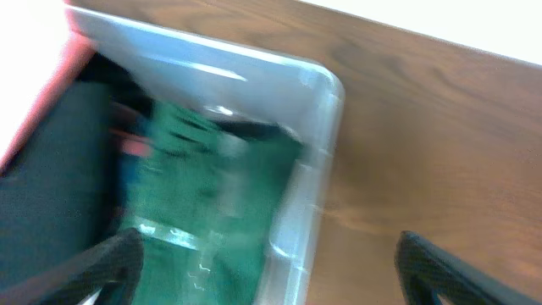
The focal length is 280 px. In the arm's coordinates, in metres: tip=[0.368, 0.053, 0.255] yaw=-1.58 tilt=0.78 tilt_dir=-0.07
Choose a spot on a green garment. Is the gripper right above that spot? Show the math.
Green garment: pixel (207, 189)
Spot straight below the gripper: (258, 251)
Gap right in the picture ≈ -0.039 m
Gap up in the picture ≈ 0.045 m
Picture right, in the arm's axes = (cos(yaw), sin(yaw)) = (cos(-1.58), sin(-1.58)) = (-0.009, -1.000)
Picture up, in the arm's axes = (-sin(yaw), cos(yaw)) = (1.000, -0.009)
Move = gap right * picture right + gap up * picture up = -0.039 * (-0.009, -1.000) + 0.045 * (1.000, -0.009) = (0.045, 0.039) m
Goal = tip + move = (0.368, 0.053) + (0.045, 0.039) = (0.413, 0.092) m
Distance to move = sqrt(0.045^2 + 0.039^2) = 0.060 m
Lined up (within 0.02 m)? 0.060 >= 0.02, so no
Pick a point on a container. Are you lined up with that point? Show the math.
Container: pixel (234, 80)
Spot straight below the gripper: (258, 251)
Gap right in the picture ≈ -0.032 m
Gap up in the picture ≈ 0.189 m
Picture right, in the arm's axes = (cos(yaw), sin(yaw)) = (cos(-1.58), sin(-1.58)) = (-0.009, -1.000)
Picture up, in the arm's axes = (-sin(yaw), cos(yaw)) = (1.000, -0.009)
Move = gap right * picture right + gap up * picture up = -0.032 * (-0.009, -1.000) + 0.189 * (1.000, -0.009) = (0.189, 0.030) m
Goal = tip + move = (0.368, 0.053) + (0.189, 0.030) = (0.557, 0.083) m
Distance to move = sqrt(0.189^2 + 0.030^2) = 0.191 m
Lined up (within 0.02 m)? 0.191 >= 0.02, so no
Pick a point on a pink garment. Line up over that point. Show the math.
Pink garment: pixel (47, 52)
Spot straight below the gripper: (258, 251)
Gap right in the picture ≈ -0.181 m
Gap up in the picture ≈ 0.157 m
Picture right, in the arm's axes = (cos(yaw), sin(yaw)) = (cos(-1.58), sin(-1.58)) = (-0.009, -1.000)
Picture up, in the arm's axes = (-sin(yaw), cos(yaw)) = (1.000, -0.009)
Move = gap right * picture right + gap up * picture up = -0.181 * (-0.009, -1.000) + 0.157 * (1.000, -0.009) = (0.159, 0.180) m
Goal = tip + move = (0.368, 0.053) + (0.159, 0.180) = (0.527, 0.233) m
Distance to move = sqrt(0.159^2 + 0.180^2) = 0.240 m
Already lined up (within 0.02 m)? 0.240 >= 0.02, so no
